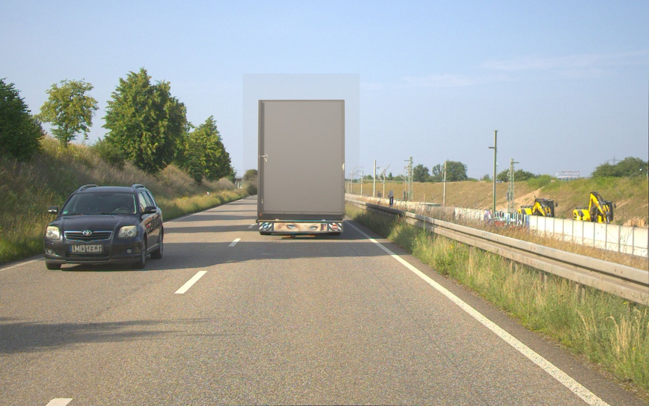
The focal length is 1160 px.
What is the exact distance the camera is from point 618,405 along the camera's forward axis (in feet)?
26.3

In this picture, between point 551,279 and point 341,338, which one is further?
point 551,279

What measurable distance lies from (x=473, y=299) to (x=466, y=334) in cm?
338

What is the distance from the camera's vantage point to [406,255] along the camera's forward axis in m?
24.5

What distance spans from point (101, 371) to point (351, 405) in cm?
242

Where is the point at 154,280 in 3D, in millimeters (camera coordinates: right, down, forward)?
(-2643, 1276, 18283)

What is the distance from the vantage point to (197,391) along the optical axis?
28.2 feet

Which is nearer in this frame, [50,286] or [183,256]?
[50,286]

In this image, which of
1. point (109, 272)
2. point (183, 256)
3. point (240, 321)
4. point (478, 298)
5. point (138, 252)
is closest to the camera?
point (240, 321)

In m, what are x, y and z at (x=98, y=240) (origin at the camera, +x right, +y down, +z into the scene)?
(-4.05, 0.75, 20.94)

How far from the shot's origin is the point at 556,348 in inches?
426

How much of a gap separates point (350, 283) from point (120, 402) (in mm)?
9879

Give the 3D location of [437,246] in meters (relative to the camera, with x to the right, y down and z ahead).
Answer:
(2.39, 0.99, 23.97)

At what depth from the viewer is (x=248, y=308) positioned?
14297 millimetres

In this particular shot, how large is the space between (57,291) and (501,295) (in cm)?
640

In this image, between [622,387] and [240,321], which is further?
[240,321]

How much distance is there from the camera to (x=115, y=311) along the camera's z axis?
1402 centimetres

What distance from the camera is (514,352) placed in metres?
10.7

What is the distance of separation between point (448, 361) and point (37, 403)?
3.71 m

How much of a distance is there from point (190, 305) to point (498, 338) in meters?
4.54

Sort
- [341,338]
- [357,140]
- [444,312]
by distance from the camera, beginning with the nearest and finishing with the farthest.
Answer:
[341,338], [444,312], [357,140]

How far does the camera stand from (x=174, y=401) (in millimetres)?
8191

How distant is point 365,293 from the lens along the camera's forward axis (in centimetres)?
1632
